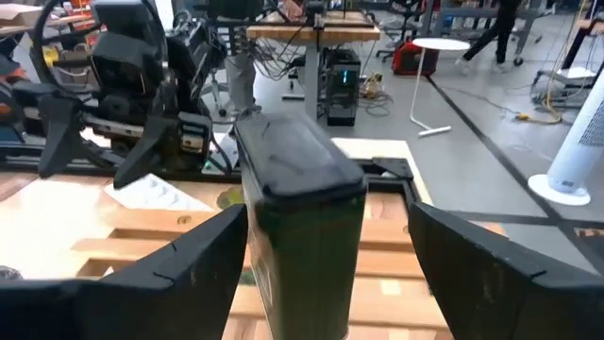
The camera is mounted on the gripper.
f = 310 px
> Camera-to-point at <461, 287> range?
7.7 cm
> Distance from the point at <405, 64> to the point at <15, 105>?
380.4 cm
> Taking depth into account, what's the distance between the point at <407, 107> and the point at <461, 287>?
310.7 cm
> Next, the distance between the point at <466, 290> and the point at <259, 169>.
6.3 cm
